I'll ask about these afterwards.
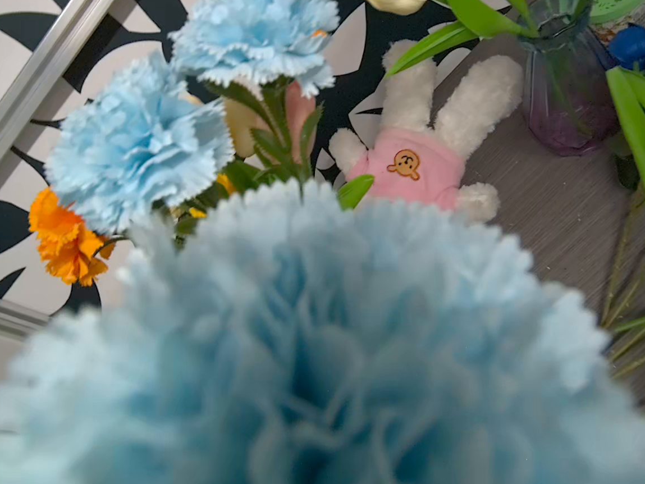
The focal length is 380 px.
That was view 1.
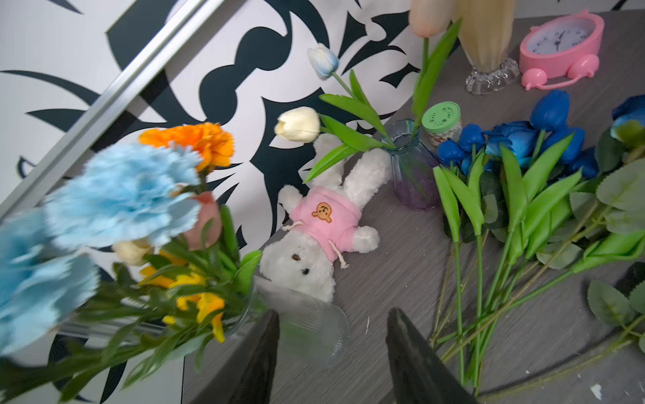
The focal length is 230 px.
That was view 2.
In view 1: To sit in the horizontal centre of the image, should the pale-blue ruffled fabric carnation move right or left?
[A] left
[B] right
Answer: [B]
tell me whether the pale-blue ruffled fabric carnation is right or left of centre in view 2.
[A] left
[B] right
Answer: [A]
